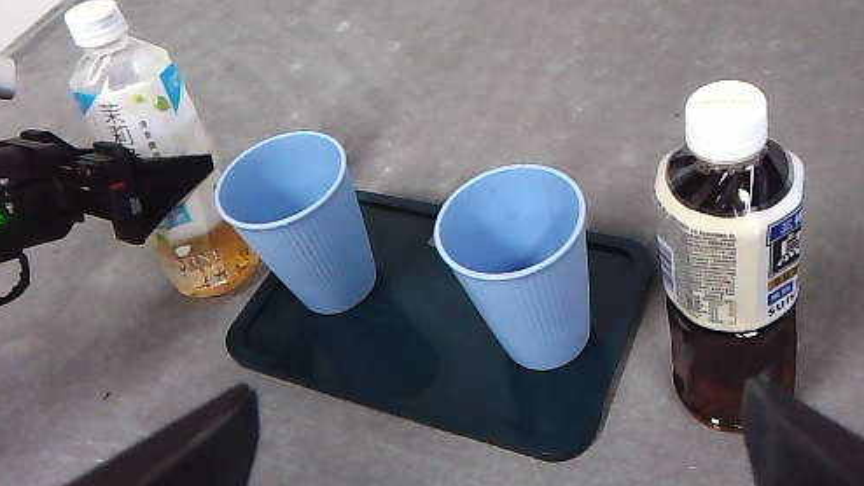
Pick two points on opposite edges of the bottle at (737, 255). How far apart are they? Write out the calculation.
Actual span ~ 5.7 cm
Endpoints: (660, 255), (798, 255)
Span in the image = 798 - 660 = 138 px
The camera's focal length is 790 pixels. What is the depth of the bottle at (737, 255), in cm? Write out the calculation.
Distance = focal length * actual span / span in the image = 790 * 5.7 / 138 = 32.6 cm
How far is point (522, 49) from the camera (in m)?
0.69
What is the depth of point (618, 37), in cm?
67.7
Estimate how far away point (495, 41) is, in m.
0.71
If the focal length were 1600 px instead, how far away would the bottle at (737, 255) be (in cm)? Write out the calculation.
Distance = focal length * actual span / span in the image = 1600 * 5.7 / 138 = 66.1 cm
